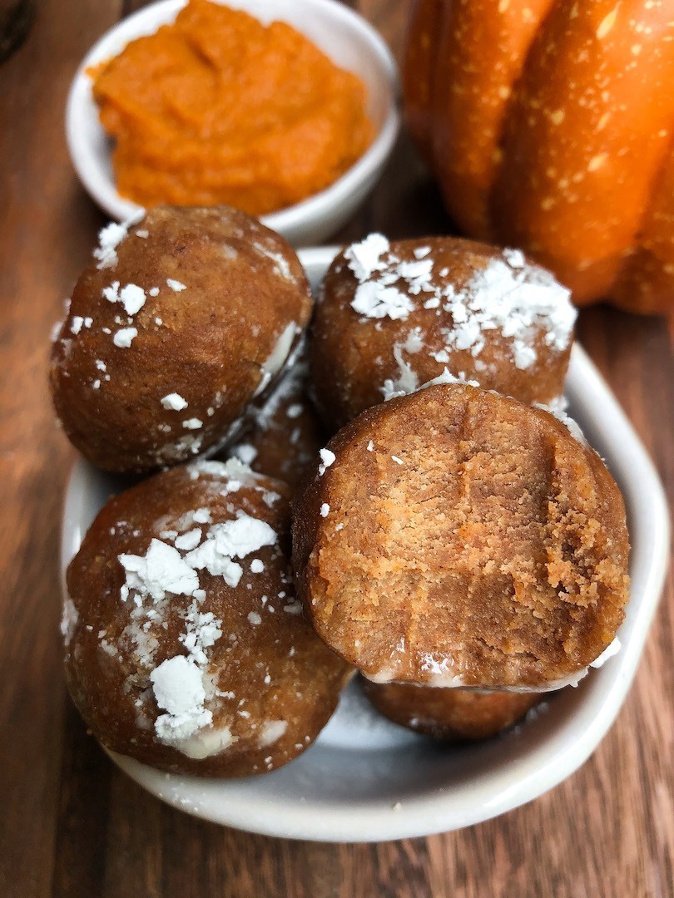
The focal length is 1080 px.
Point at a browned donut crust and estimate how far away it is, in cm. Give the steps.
Location: (463, 543)
Edges: (295, 505), (627, 581)
Apparent span = sqrt((627 - 295)^2 + (581 - 505)^2) = 341 px
Physical span: about 3.8 cm
Distance = focal length * physical span / apparent span = 1080 * 3.8 / 341 = 12.0 cm
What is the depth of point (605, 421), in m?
0.146
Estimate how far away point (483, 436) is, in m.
0.122
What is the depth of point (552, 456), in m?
0.122
